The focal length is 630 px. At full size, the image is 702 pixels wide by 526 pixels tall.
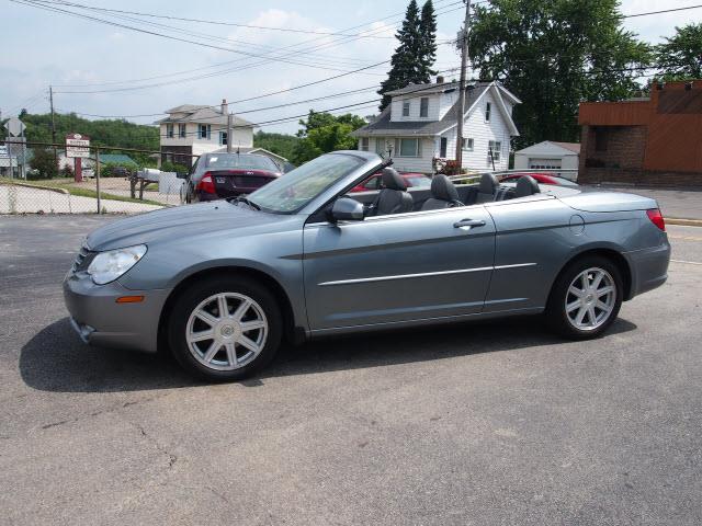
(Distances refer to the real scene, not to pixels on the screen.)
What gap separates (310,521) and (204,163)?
9425 millimetres

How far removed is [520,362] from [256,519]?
103 inches

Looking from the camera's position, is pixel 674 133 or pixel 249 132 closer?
pixel 674 133

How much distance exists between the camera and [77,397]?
376 centimetres

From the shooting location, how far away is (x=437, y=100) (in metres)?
44.6

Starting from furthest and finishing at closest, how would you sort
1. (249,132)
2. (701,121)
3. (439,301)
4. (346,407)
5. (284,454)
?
(249,132)
(701,121)
(439,301)
(346,407)
(284,454)

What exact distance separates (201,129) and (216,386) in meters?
71.9

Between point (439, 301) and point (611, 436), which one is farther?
point (439, 301)

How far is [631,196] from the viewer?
17.8 ft

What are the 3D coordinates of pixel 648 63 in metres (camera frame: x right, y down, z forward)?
(27.15, -18.25, 57.34)

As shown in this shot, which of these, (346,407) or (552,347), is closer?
(346,407)

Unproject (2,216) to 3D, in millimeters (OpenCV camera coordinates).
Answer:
(-7375, -987, 13320)

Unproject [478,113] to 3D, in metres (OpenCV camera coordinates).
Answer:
(9.47, -11.10, 46.62)

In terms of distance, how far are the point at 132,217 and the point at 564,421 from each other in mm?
3429

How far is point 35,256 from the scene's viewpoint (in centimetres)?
820

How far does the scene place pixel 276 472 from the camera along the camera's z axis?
9.73 ft

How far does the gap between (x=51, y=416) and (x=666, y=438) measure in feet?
11.1

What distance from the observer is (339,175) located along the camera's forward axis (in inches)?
179

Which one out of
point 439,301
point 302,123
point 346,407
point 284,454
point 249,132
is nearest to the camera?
point 284,454

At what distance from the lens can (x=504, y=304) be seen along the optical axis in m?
4.77

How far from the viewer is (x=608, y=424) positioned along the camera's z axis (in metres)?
3.57

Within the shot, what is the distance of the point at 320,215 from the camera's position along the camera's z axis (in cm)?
426

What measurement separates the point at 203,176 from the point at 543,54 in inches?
2186
